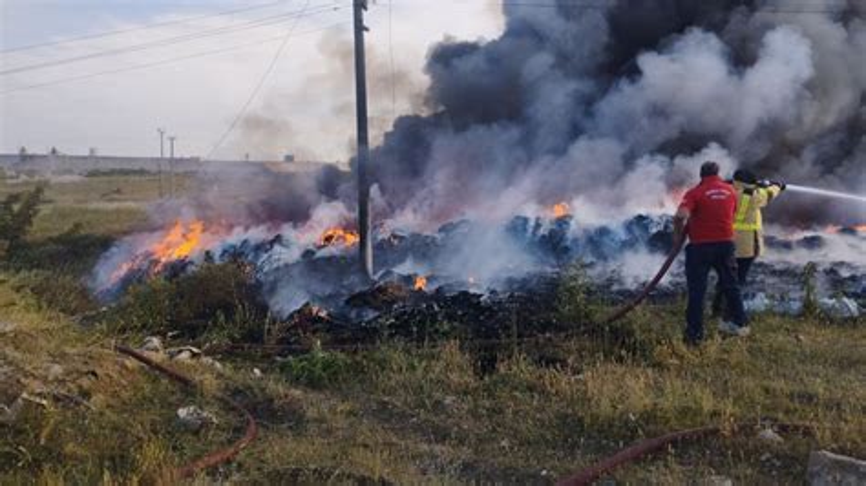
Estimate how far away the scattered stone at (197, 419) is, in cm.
694.9
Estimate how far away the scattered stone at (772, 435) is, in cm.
617.8
